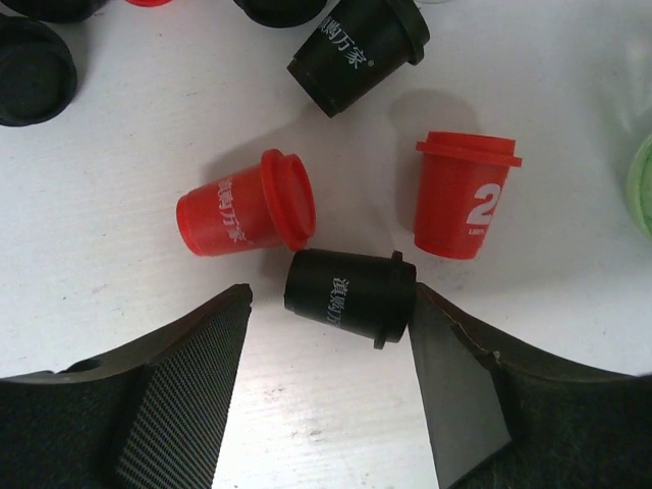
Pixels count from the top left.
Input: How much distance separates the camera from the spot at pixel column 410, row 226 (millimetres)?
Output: around 163 mm
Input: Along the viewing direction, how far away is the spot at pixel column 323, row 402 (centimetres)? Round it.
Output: around 17 cm
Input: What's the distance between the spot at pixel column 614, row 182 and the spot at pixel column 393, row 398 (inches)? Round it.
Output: around 5 in
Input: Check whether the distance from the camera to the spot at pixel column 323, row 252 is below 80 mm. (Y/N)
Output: N
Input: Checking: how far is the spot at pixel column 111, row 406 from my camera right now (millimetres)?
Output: around 59 mm
